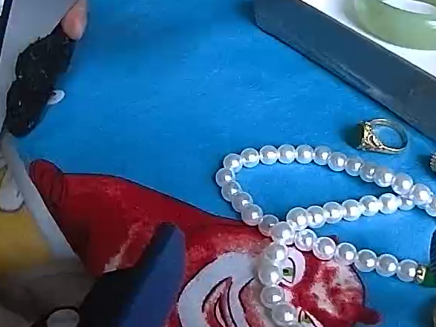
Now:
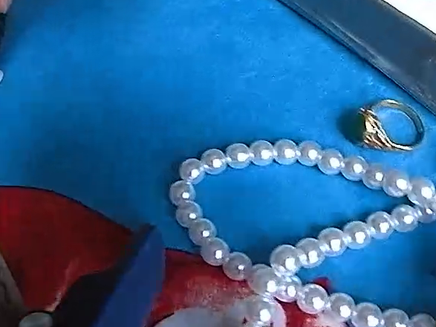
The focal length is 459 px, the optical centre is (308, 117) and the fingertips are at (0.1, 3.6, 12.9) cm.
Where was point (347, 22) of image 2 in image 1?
[350, 63]
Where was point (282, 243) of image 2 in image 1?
[296, 206]
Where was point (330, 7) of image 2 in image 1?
[336, 51]
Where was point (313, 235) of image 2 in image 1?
[320, 204]
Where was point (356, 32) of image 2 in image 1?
[356, 70]
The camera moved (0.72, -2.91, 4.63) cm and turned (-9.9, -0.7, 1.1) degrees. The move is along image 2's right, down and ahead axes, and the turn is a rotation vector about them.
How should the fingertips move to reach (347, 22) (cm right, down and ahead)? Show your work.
Same point in image 1: (350, 63)
Lens distortion: small
Without the rotation = (350, 63) rotated by (9.9, 0.7, -1.1) degrees = (355, -21)
Disparity in y = -21 - 22 = -43 px
Pixels from centre = -21 - 117 = -138 px
Depth = (focal length · move down - pixels from centre · move ahead) / disparity = (459 · (-2.91) - (-138) · 4.63) / (-43) = (-1335.69 - (-638.94)) / (-43) = -696.75 / (-43) = 16.2 cm
Right of the camera = (x - centre x) · depth / focal length = (347 - 308) · 16.2 / 459 = 1.4 cm
Down from the camera = (y - centre y) · depth / focal length = (22 - 117) · 16.2 / 459 = -3.4 cm
From the fingertips = (right, down, depth) - fingertips = (1.4, -3.4, 16.2) - (0.1, 3.6, 12.9) = (1.3, -7.0, 3.3) cm
Between the fingers? no
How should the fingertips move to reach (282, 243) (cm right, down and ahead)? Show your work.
Same point in image 1: (296, 206)
Lens distortion: small
Without the rotation = (296, 206) rotated by (9.9, 0.7, -1.1) degrees = (303, 126)
Disparity in y = 126 - 243 = -117 px
Pixels from centre = 126 - 117 = 9 px
Depth = (focal length · move down - pixels from centre · move ahead) / disparity = (459 · (-2.91) - 9 · 4.63) / (-117) = (-1335.69 - 41.67) / (-117) = -1377.36 / (-117) = 11.8 cm
Right of the camera = (x - centre x) · depth / focal length = (282 - 308) · 11.8 / 459 = -0.7 cm
Down from the camera = (y - centre y) · depth / focal length = (243 - 117) · 11.8 / 459 = 3.2 cm
From the fingertips = (right, down, depth) - fingertips = (-0.7, 3.2, 11.8) - (0.1, 3.6, 12.9) = (-0.8, -0.4, -1.1) cm
Between the fingers? yes
